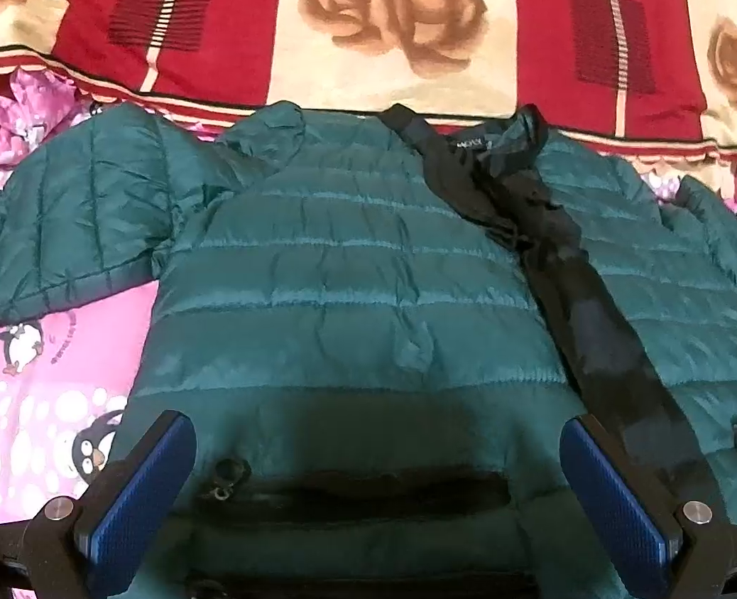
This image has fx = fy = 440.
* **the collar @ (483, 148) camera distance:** 15.8 in.
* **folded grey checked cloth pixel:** No folded grey checked cloth in this image.
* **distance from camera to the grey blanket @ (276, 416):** Not in frame.
